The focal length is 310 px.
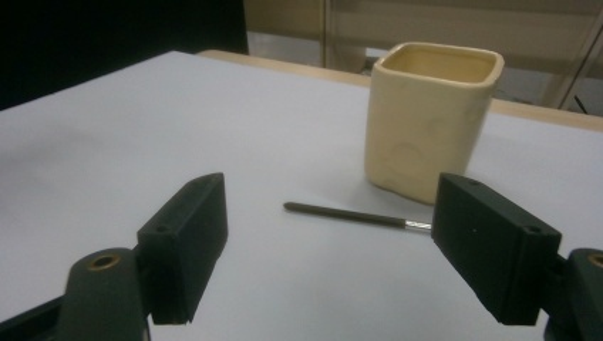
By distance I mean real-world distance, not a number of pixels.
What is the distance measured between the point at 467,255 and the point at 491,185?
24.1 cm

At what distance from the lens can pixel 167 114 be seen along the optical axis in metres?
0.421

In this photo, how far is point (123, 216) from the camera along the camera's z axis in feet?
0.883

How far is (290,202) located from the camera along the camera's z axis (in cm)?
27.4

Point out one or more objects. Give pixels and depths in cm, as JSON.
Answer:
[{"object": "pen", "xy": [356, 213], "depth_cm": 25.7}]

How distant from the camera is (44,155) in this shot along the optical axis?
349mm

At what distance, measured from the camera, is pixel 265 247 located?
0.238 metres

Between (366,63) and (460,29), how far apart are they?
0.776m

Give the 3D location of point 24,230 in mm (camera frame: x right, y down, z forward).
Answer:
(-234, 51, 260)

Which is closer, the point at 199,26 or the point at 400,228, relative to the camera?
the point at 400,228

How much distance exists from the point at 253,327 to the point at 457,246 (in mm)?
149

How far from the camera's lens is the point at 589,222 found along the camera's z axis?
0.244 metres

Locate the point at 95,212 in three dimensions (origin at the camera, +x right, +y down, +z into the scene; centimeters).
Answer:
(-18.3, 3.8, 27.4)

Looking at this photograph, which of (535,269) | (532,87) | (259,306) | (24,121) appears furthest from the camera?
(532,87)

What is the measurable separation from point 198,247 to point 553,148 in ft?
1.267

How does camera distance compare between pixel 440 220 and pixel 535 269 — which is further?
pixel 440 220

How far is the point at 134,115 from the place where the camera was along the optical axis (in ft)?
1.375

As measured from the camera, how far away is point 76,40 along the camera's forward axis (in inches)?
32.84
